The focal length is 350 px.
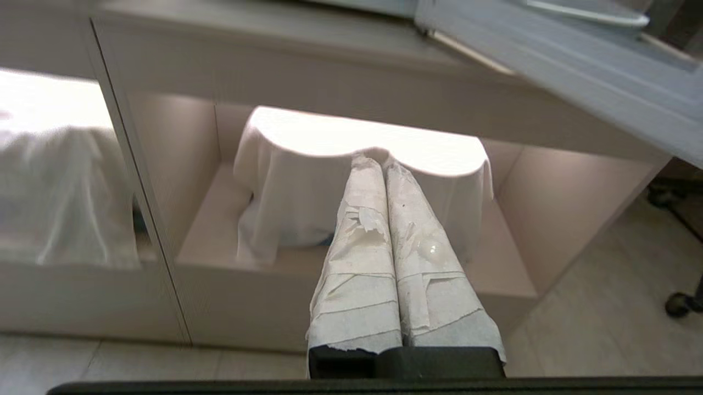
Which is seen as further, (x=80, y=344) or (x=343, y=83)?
(x=80, y=344)

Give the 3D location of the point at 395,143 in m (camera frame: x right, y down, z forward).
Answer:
(0.085, -0.110, 0.733)

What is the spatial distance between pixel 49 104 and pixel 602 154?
40.61 inches

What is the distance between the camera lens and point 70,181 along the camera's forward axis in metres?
0.694

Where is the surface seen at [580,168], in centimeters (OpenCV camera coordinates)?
(47.5, -6.0, 74.9)

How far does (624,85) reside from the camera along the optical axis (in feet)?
1.058

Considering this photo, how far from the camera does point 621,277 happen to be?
4.902 ft

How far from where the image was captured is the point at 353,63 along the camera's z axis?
18.00 inches

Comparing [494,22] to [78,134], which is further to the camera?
[78,134]

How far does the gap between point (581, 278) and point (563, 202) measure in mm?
866

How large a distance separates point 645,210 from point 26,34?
7.754ft

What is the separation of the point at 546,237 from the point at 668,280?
116.9cm

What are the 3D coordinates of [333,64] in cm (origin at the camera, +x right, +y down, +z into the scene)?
(-2.7, -17.1, 45.9)

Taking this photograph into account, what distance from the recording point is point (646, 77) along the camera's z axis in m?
0.311

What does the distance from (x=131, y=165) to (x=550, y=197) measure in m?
0.866

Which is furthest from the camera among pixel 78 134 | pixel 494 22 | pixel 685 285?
pixel 685 285

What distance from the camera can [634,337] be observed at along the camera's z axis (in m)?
1.300

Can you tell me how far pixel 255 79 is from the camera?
47.5cm

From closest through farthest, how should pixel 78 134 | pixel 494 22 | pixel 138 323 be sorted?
pixel 494 22 < pixel 78 134 < pixel 138 323

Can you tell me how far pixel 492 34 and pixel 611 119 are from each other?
0.524 ft

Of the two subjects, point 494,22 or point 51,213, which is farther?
point 51,213

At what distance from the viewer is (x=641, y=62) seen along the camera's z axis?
0.314m

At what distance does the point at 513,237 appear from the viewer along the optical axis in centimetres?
96.2
